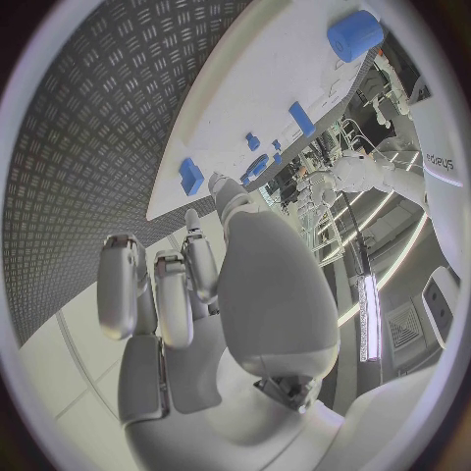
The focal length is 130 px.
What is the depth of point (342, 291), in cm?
203.7
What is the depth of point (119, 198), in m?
0.098
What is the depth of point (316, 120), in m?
0.262
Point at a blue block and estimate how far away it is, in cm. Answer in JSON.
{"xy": [191, 176], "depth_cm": 11.9}
